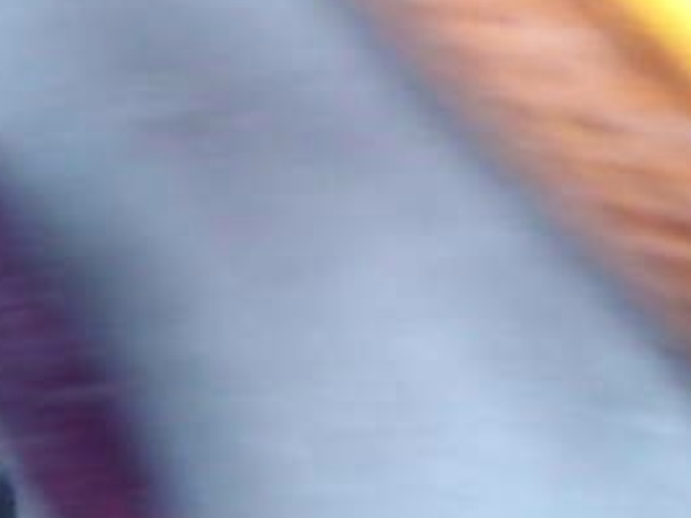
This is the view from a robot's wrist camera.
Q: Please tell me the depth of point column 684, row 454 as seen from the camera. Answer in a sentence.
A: From where the picture was taken, point column 684, row 454 is about 0.321 meters away.
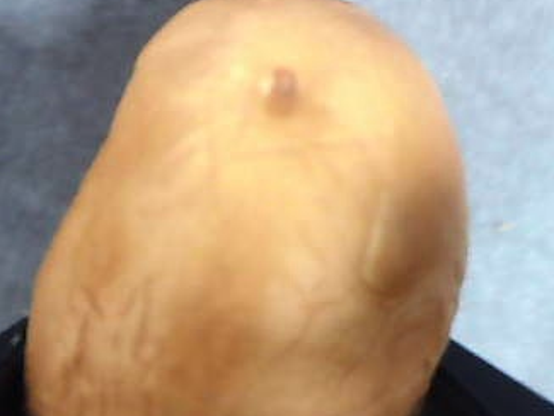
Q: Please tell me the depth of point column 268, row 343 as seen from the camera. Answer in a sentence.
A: From where the picture was taken, point column 268, row 343 is about 0.085 meters away.
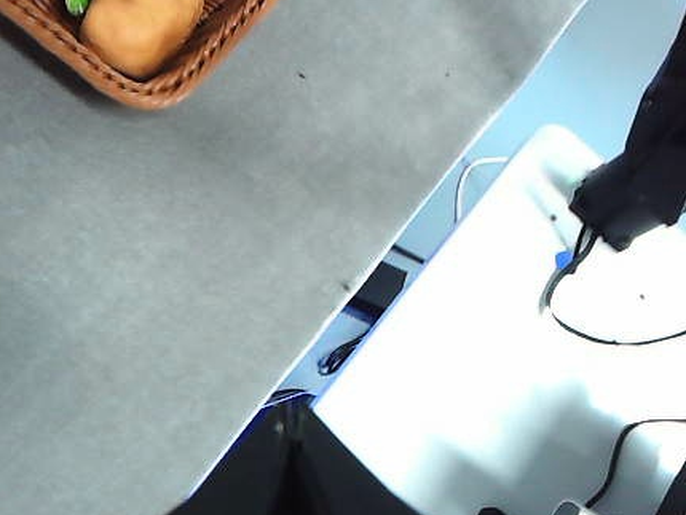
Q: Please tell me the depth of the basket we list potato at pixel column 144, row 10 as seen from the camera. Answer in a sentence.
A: From where the picture was taken, the basket we list potato at pixel column 144, row 10 is about 0.443 meters away.
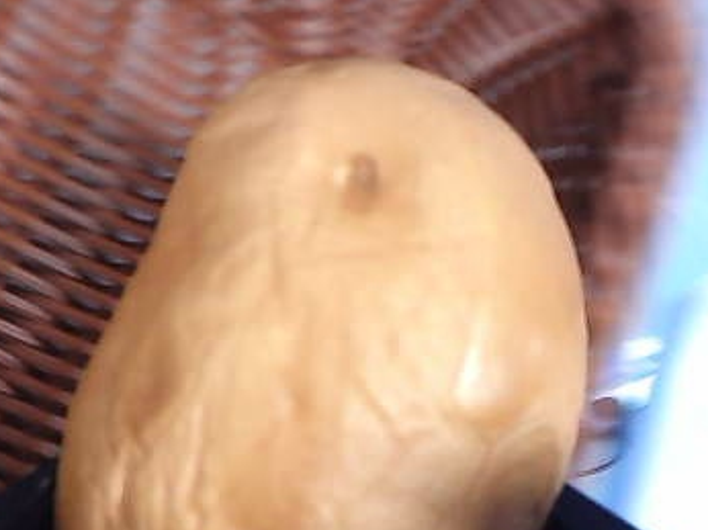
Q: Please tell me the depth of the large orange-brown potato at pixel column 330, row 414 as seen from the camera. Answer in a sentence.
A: From where the picture was taken, the large orange-brown potato at pixel column 330, row 414 is about 0.083 meters away.
